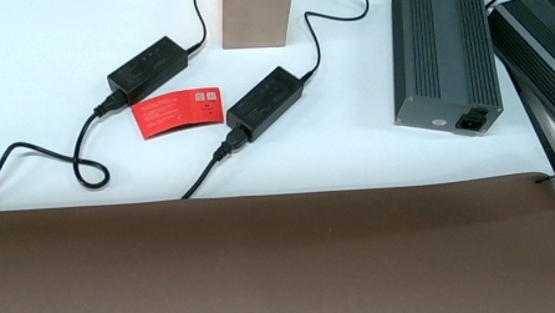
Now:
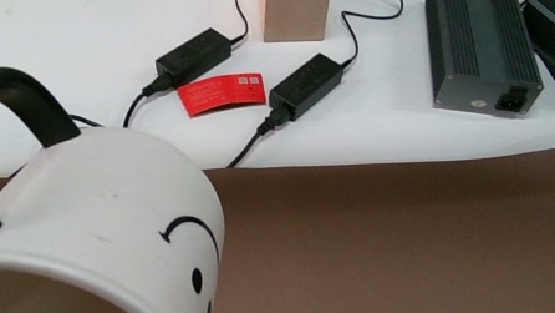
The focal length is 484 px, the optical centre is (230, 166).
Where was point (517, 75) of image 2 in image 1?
[477, 97]
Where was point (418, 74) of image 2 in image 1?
[381, 86]
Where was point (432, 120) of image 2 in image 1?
[392, 139]
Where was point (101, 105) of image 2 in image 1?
[51, 126]
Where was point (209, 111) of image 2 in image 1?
[165, 132]
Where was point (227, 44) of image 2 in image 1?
[182, 54]
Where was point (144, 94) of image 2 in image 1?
[96, 114]
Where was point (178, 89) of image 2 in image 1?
[132, 106]
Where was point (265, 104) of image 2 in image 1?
[223, 122]
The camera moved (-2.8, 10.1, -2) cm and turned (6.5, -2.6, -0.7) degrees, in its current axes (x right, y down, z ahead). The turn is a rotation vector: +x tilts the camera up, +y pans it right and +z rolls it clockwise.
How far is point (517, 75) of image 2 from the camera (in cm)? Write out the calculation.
Match in image 1: (477, 97)
Lens distortion: small
Corrected for the turn = (477, 97) rotated by (-6.5, 2.6, 0.7) degrees = (503, 155)
Disparity in y = 155 - 75 = 80 px
Pixels from centre = 155 - 166 = -11 px
Depth = (focal length · move down - pixels from centre · move ahead) / disparity = (484 · 10.1 - (-11) · (-2)) / 80 = (4888.4 - 22) / 80 = 4866.4 / 80 = 60.8 cm
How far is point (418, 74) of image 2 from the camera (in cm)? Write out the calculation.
Match in image 1: (381, 86)
Lens distortion: small
Corrected for the turn = (381, 86) rotated by (-6.5, 2.6, 0.7) degrees = (404, 143)
Disparity in y = 143 - 74 = 69 px
Pixels from centre = 143 - 166 = -23 px
Depth = (focal length · move down - pixels from centre · move ahead) / disparity = (484 · 10.1 - (-23) · (-2)) / 69 = (4888.4 - 46) / 69 = 4842.4 / 69 = 70.2 cm
